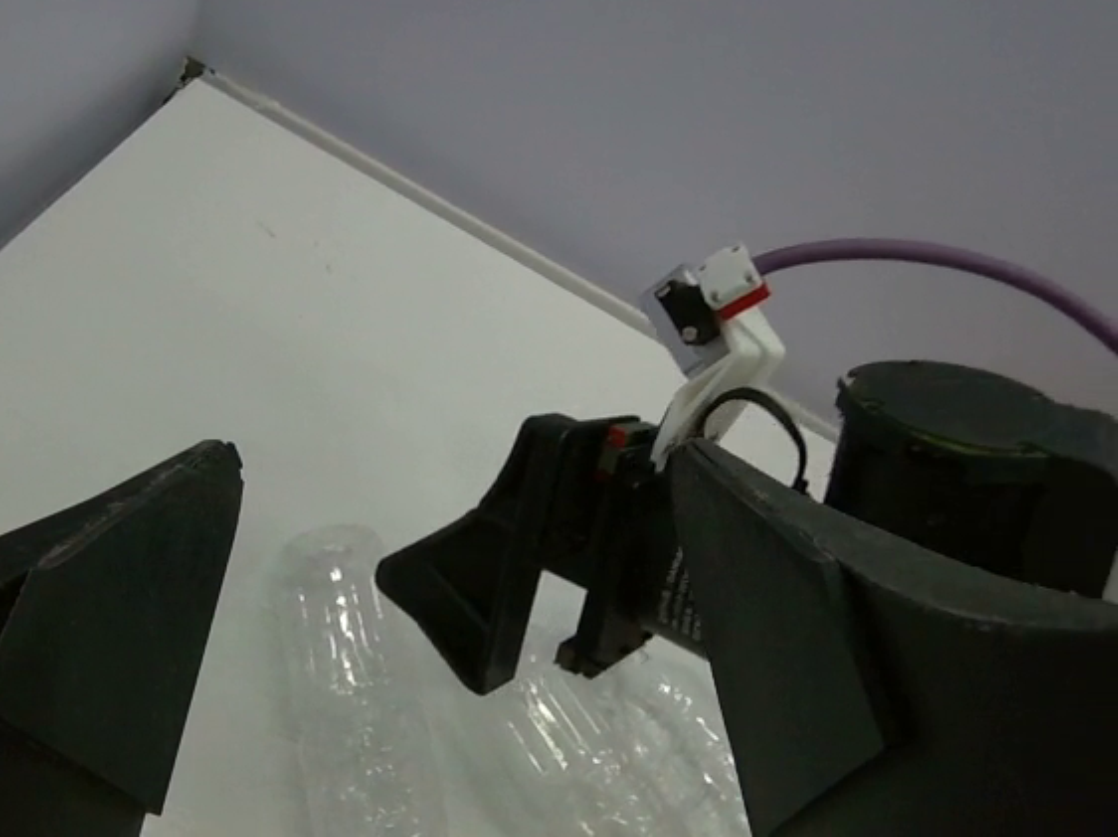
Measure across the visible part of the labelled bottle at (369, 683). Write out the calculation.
True size ≈ 7.4 cm
Edge pixels: (289, 699), (416, 675)
Apparent size = √((416 - 289)² + (699 - 675)²) = 129 px
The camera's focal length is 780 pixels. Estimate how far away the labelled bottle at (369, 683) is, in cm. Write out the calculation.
Distance from the camera = focal length × true size / apparent size = 780 × 7.4 / 129 = 44.7 cm
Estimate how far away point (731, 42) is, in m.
0.616
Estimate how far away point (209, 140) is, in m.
0.635
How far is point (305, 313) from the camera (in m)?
0.573
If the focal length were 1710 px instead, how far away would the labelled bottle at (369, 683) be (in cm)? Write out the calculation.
Distance from the camera = focal length × true size / apparent size = 1710 × 7.4 / 129 = 98.1 cm
